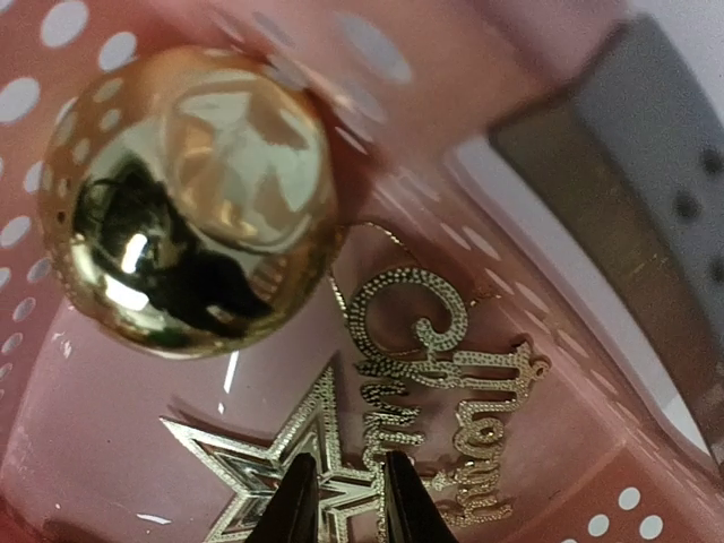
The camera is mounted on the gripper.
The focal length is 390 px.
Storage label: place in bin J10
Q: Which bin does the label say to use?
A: Bin J10
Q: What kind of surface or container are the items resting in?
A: A pink plastic basket with holes
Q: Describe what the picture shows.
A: A close-up of a pink plastic basket holding a shiny gold ball, a gold star and a glittery gold script ornament, with dark gripper tips at the bottom edge and a blurry grey object on the right.
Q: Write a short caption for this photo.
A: Shiny gold Christmas ornaments lie in a pink perforated basket.
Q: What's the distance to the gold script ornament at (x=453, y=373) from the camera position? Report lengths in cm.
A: 10.7 cm
